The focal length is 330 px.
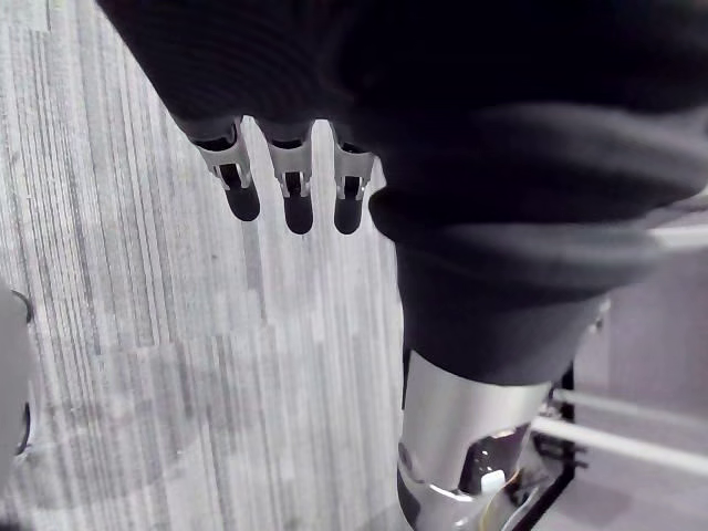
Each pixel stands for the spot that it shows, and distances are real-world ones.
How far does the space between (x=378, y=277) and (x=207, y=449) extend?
0.512 meters

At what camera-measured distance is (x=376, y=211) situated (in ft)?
0.245

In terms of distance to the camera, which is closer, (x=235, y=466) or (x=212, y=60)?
(x=212, y=60)

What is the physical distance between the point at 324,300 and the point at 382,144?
69.9cm

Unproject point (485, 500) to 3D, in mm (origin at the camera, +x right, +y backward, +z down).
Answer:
(37, -101, 68)

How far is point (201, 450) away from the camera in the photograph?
0.616m

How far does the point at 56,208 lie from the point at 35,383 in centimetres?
24.6

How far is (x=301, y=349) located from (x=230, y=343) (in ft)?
0.505

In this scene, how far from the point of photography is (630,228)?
0.060 meters

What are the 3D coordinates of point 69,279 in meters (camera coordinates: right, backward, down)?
(-0.421, -0.476, 0.005)

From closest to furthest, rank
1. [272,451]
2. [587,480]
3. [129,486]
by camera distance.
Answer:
[129,486] → [272,451] → [587,480]

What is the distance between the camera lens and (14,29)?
0.413 meters

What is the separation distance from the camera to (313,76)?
6.4 centimetres

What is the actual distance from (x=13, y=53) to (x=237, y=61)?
1.979 ft

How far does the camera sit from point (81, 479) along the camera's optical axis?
0.509 meters

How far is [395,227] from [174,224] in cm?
58.4

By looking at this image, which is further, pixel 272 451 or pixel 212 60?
pixel 272 451

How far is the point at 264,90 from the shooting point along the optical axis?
0.072m

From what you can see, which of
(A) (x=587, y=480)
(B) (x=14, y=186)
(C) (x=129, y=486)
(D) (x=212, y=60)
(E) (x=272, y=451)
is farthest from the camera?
(A) (x=587, y=480)

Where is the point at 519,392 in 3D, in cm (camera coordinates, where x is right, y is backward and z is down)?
(3.7, -8.0, 2.8)

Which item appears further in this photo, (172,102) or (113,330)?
(113,330)

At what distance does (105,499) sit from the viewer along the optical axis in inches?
20.84

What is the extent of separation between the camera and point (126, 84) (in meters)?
0.498
